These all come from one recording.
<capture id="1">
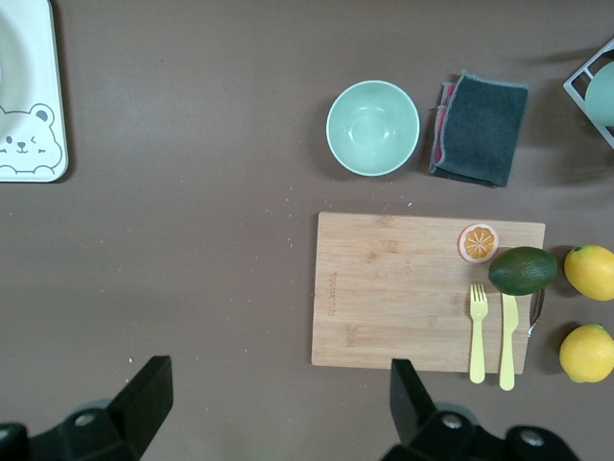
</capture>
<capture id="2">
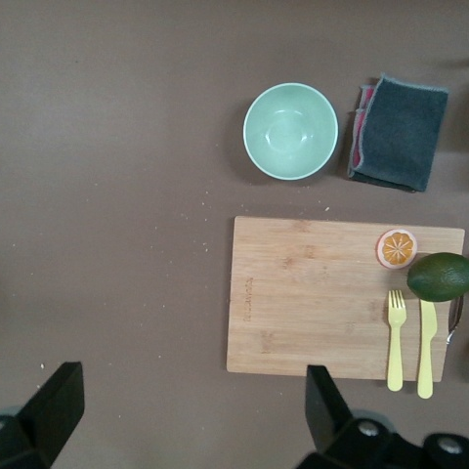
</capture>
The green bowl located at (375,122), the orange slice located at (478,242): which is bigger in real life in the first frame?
the green bowl
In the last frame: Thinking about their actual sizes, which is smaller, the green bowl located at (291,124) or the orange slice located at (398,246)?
the orange slice
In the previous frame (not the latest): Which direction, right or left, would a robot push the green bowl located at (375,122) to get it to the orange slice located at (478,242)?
right
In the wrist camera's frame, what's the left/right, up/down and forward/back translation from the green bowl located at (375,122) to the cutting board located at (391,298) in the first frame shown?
3.2 centimeters right, 24.8 centimeters down, 4.6 centimeters forward
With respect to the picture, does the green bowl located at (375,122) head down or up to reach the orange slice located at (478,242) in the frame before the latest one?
down
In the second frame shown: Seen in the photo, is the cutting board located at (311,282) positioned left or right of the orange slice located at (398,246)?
left
